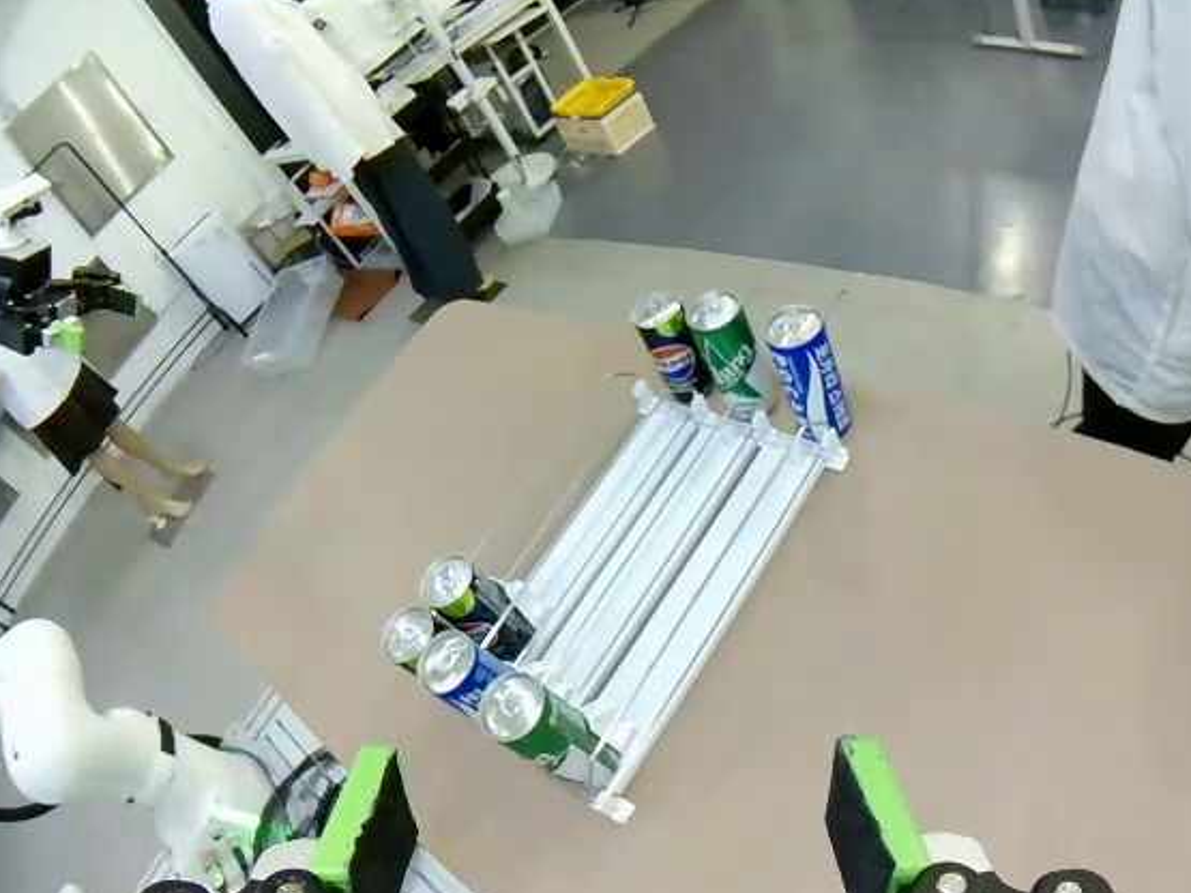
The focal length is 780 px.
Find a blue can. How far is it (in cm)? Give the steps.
Pixel: (456, 670)
Edge pixels: (440, 697), (477, 644)
Size in the image = √((477 − 440)² + (697 − 644)²) = 65 px
Actual size ≈ 4.8 cm
Depth = focal length × actual size ÷ size in the image = 780 × 4.8 ÷ 65 = 57.6 cm
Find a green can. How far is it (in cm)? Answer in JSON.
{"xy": [522, 718], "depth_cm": 51.1}
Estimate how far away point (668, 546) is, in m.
0.715
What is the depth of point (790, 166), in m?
2.514
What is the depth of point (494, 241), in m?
3.013
